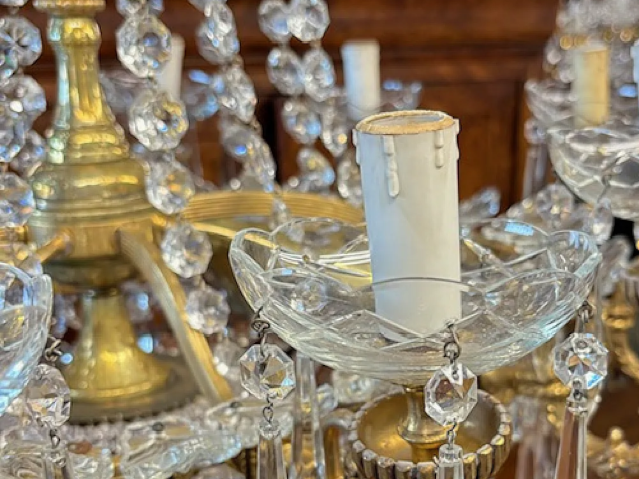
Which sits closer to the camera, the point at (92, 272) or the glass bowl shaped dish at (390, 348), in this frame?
The glass bowl shaped dish at (390, 348)
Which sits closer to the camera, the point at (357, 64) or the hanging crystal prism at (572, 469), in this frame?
The hanging crystal prism at (572, 469)
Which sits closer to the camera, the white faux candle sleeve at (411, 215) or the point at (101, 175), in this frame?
The white faux candle sleeve at (411, 215)
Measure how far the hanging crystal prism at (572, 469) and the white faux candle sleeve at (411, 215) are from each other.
89 mm
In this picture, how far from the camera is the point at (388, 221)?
352 mm
